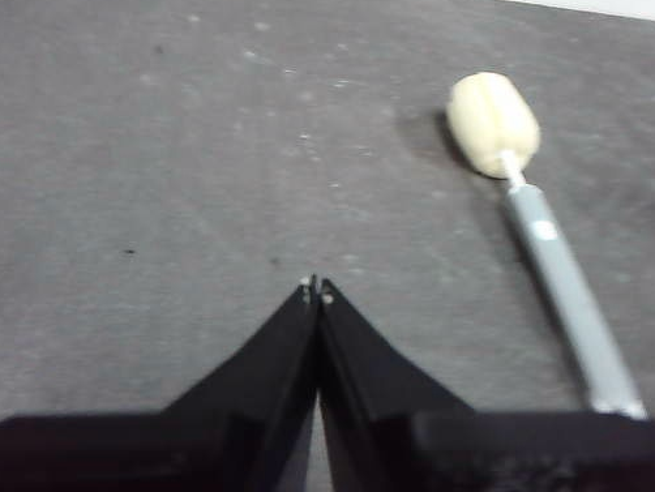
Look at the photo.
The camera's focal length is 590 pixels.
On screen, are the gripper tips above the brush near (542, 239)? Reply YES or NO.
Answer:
NO
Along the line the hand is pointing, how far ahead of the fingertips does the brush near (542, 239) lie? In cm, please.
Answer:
About 20.5 centimeters
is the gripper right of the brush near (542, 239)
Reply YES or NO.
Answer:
NO
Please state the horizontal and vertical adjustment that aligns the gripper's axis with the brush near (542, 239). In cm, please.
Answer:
Right 12.9 centimeters, down 8.2 centimeters
